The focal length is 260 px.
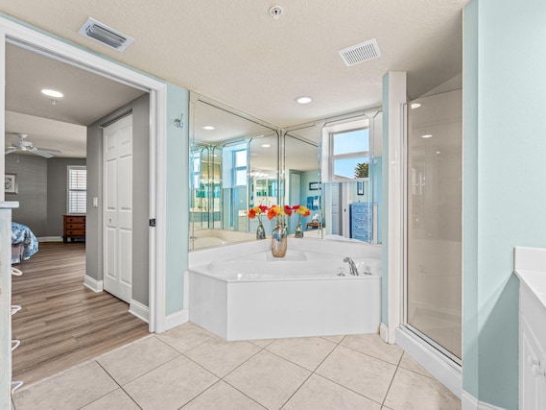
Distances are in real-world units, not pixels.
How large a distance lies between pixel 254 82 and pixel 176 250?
5.59 feet

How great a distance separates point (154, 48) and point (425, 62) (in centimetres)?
202

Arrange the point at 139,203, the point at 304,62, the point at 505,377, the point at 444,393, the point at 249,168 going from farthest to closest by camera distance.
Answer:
the point at 249,168 > the point at 139,203 > the point at 304,62 > the point at 444,393 > the point at 505,377

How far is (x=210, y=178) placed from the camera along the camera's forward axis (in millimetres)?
2985

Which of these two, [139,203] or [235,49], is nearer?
[235,49]

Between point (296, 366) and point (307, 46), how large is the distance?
223cm

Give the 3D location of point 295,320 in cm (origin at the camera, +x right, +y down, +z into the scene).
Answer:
(18, 99, 228)

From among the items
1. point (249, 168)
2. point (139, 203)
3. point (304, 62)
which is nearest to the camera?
point (304, 62)

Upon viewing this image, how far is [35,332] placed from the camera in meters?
2.29

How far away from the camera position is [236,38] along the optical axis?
173 centimetres

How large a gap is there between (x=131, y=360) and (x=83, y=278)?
8.82 ft

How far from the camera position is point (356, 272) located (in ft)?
8.39

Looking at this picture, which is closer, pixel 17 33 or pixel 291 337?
pixel 17 33

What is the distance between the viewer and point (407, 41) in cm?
180

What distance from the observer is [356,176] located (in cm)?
307

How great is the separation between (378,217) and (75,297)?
3684 mm

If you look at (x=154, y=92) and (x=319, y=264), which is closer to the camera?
(x=154, y=92)

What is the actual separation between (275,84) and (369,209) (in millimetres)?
1628

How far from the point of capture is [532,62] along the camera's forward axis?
135 cm

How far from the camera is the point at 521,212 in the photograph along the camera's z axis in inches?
53.8

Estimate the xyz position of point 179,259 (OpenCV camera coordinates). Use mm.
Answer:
(-893, 522, 2486)

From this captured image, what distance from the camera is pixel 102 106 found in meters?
2.88

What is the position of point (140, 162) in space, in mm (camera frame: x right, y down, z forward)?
(-1363, -433, 2659)
